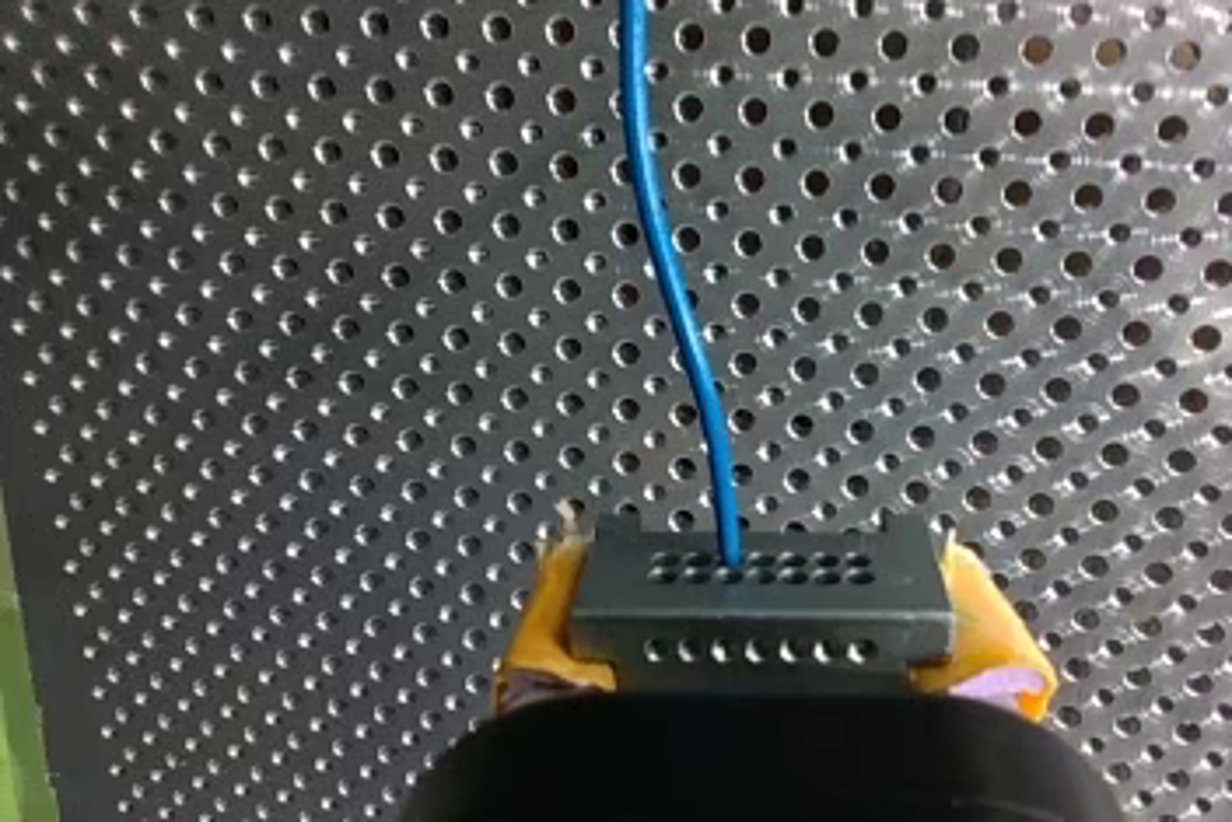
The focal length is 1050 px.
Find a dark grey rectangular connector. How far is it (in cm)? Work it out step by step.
Pixel: (817, 620)
Edges: (575, 605), (950, 605)
Span in pixels = 950 − 575 = 375 px
Real span ≈ 4.1 cm
Depth = focal length × real span ÷ span in pixels = 1050 × 4.1 ÷ 375 = 11.5 cm
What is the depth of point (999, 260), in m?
0.324
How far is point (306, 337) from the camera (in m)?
0.371
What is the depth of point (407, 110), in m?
0.336
